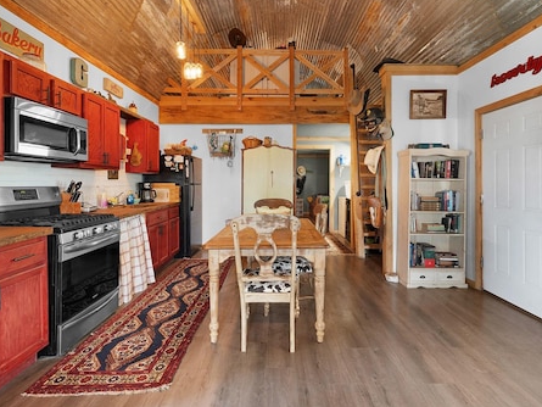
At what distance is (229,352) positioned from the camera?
2282 millimetres

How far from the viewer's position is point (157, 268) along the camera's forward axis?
411cm

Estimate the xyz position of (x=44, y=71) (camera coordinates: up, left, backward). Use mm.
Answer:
(1175, 1989, -2609)

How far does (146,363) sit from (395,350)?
5.85 feet

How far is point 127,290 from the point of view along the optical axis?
3.17 metres

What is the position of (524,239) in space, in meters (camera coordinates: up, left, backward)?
(-0.34, -2.50, -2.90)

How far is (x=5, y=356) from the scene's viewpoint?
6.12 ft

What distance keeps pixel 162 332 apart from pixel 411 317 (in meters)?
2.22

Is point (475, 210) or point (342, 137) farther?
point (342, 137)

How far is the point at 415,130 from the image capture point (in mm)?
3757

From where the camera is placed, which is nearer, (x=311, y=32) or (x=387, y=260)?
(x=387, y=260)

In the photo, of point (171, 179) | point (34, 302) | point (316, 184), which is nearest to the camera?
point (34, 302)

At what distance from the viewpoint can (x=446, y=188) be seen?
12.3 feet

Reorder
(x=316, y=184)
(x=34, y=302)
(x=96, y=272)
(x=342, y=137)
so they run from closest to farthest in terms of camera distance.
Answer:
(x=34, y=302) → (x=96, y=272) → (x=342, y=137) → (x=316, y=184)

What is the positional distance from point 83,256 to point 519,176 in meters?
4.09

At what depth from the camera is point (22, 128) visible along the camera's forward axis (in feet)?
7.45

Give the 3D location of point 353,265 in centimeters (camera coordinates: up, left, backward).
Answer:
(-92, -128, -462)

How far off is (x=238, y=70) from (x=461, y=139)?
11.8 feet

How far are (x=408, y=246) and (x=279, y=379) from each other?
2349mm

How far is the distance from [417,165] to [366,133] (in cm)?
179

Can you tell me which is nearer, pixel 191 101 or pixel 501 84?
pixel 501 84

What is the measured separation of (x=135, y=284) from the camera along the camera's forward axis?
3380mm

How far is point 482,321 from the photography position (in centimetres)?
273
